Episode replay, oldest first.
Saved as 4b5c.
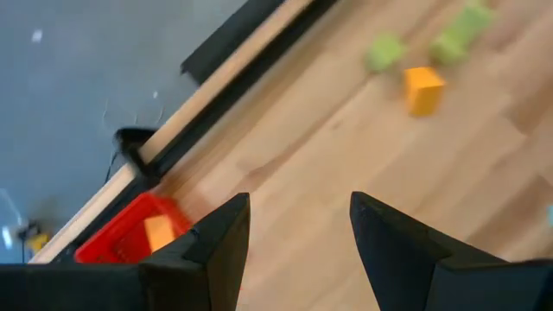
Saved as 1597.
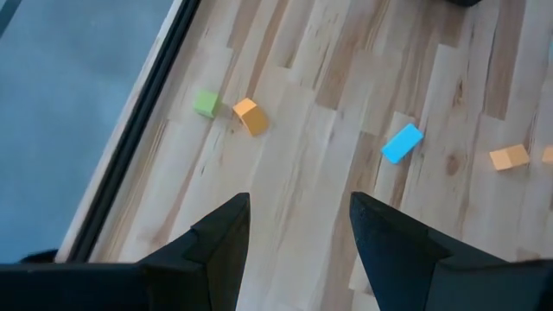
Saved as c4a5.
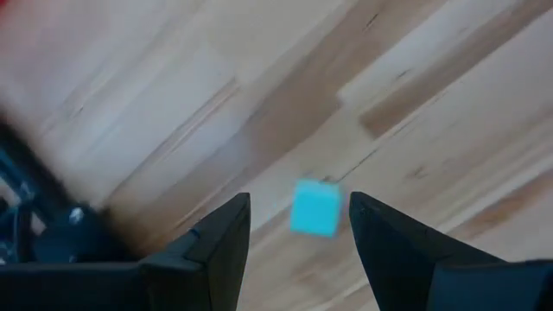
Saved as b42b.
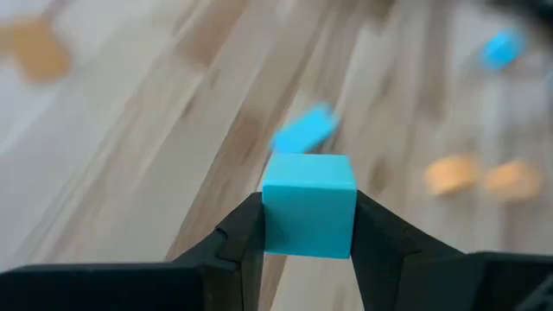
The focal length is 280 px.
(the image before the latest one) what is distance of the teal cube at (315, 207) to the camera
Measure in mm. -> about 183 millimetres
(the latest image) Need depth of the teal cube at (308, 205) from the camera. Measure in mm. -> about 93 millimetres
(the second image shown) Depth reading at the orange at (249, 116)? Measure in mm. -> about 413 millimetres
